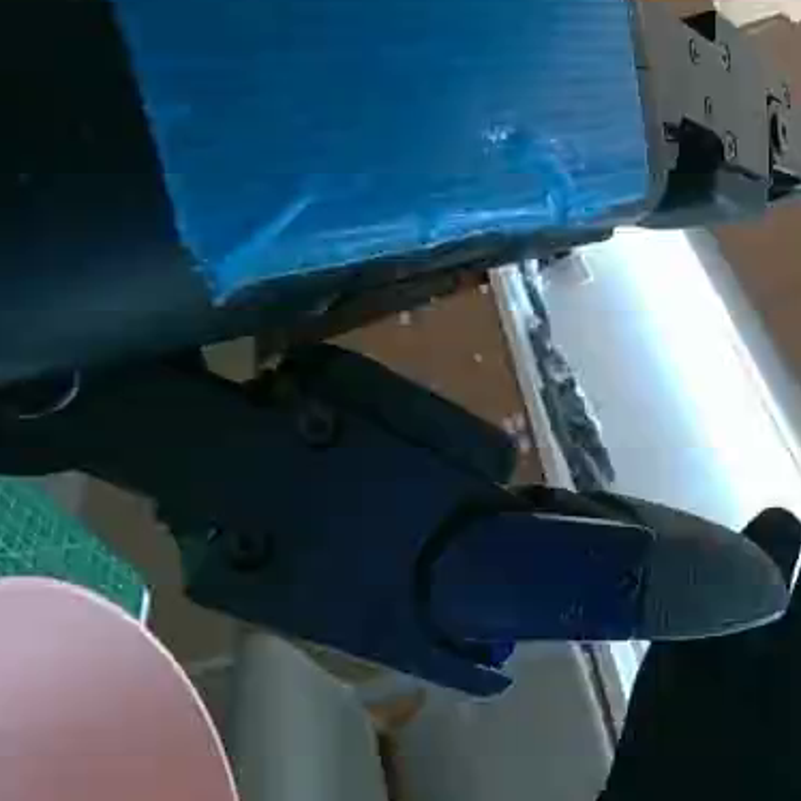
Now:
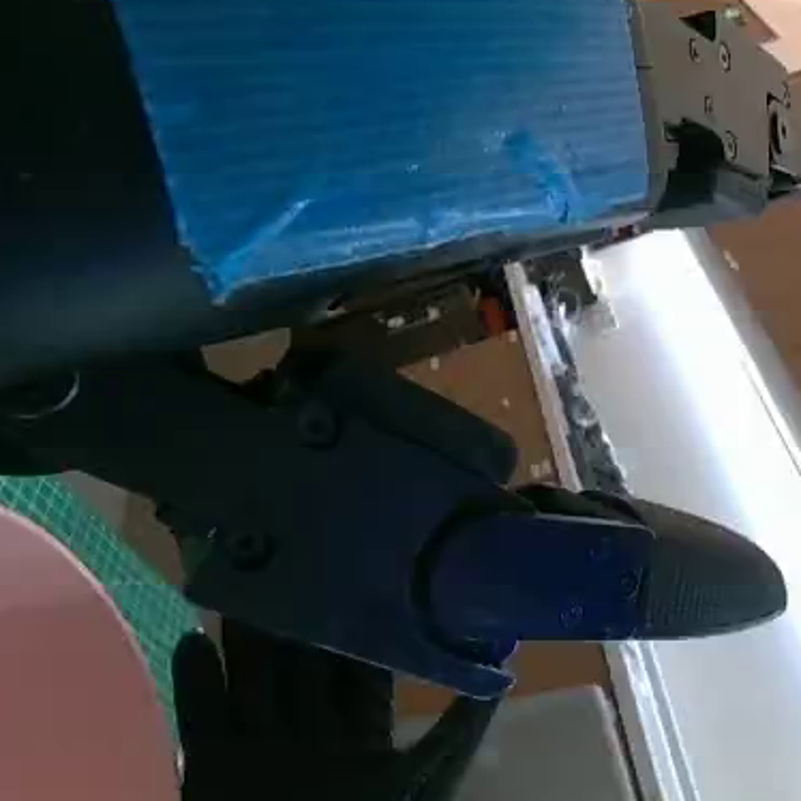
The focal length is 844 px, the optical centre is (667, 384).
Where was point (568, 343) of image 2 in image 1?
[541, 296]
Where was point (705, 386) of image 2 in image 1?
[679, 338]
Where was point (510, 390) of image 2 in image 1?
[482, 345]
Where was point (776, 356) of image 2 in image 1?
[750, 307]
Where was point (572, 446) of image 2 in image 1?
[546, 400]
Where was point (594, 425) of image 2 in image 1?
[568, 379]
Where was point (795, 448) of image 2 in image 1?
[770, 400]
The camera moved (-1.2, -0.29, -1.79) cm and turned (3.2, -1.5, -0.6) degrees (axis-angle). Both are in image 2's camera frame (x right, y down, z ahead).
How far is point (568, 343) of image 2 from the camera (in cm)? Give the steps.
In image 1: (541, 296)
Lens distortion: small
Without the rotation = (541, 296) rotated by (-3.2, 1.5, 0.6) degrees = (565, 342)
Parallax in x = 565 - 568 = -3 px, too small to triangulate
Depth ≈ 311.4 cm
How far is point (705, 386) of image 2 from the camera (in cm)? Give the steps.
In image 1: (679, 338)
Lens distortion: small
Without the rotation = (679, 338) rotated by (-3.2, 1.5, 0.6) degrees = (701, 385)
Parallax in x = 701 - 705 = -4 px, too small to triangulate
Depth ≈ 288.4 cm
